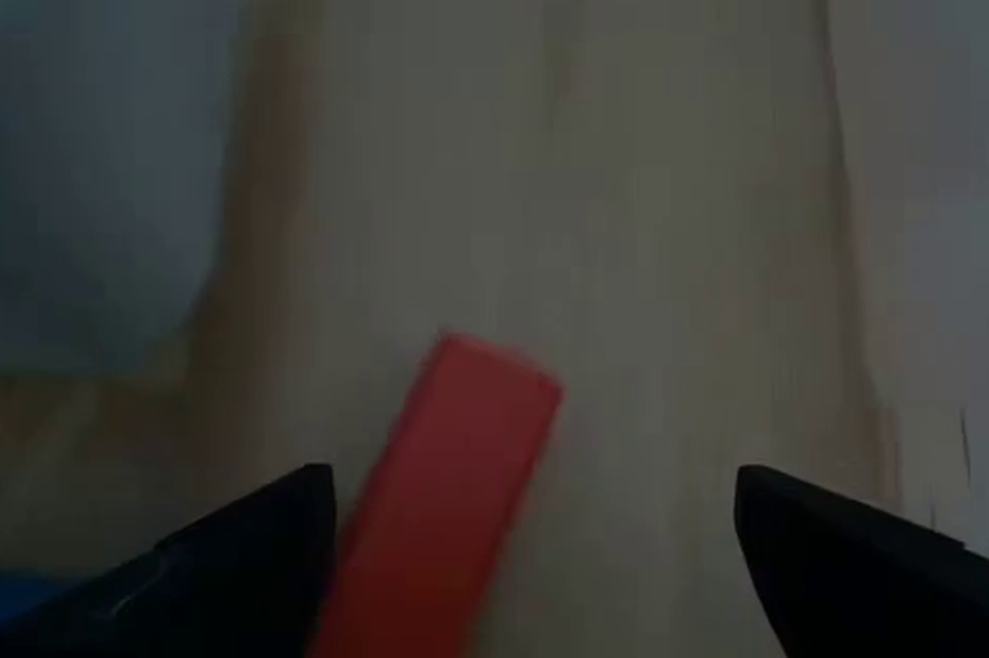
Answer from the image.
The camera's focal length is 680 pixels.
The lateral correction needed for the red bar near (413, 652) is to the left.
